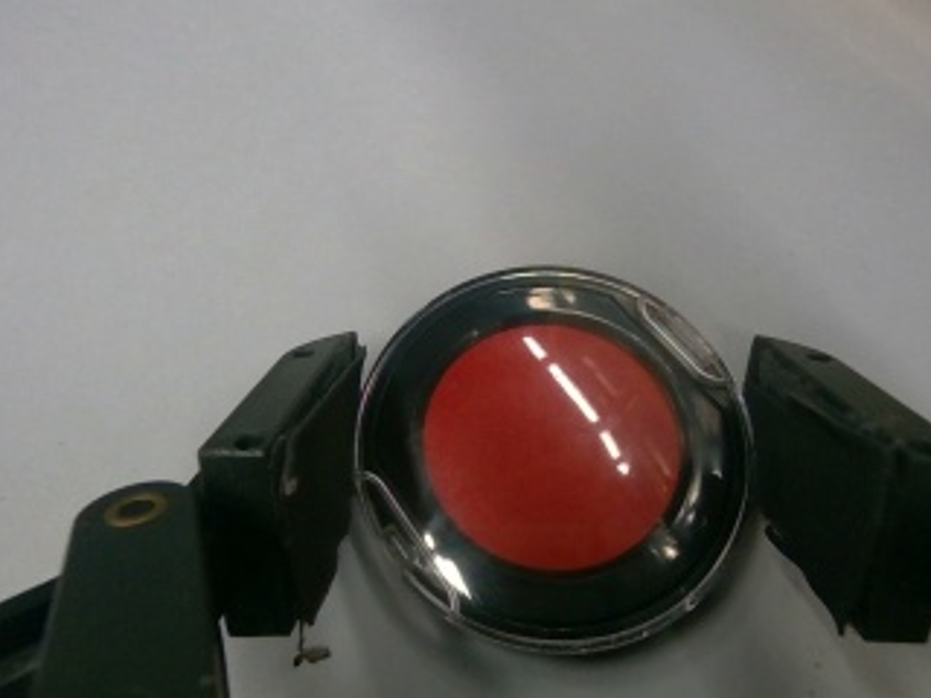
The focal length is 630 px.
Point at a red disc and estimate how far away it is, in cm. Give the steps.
Location: (551, 417)
Endpoints: (423, 447), (679, 447)
Span in pixels = 679 − 423 = 256 px
Real span ≈ 3.4 cm
Depth = focal length × real span ÷ span in pixels = 630 × 3.4 ÷ 256 = 8.4 cm
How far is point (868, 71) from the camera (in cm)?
15.0
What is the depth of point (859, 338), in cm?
11.6
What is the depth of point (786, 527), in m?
0.081
